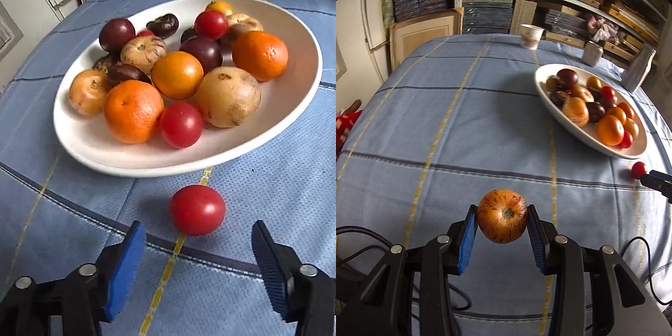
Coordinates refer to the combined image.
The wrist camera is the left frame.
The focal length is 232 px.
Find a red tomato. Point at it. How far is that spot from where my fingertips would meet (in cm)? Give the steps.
Where the fingertips would meet: pixel (201, 230), depth ≈ 12.9 cm
Red tomato: pixel (197, 209), depth ≈ 12.7 cm
Ahead = object depth - fingertip depth = 12.7 - 12.9 = -0.2 cm
Right of the fingertips ≈ -0.2 cm
Down from the fingertips ≈ -1.3 cm
Straight-line distance = √(ahead² + right² + down²) = √((-0.2)² + (-0.2)² + (-1.3)²) = 1.3 cm
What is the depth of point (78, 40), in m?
0.357
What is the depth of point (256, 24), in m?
0.188
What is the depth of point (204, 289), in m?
0.129
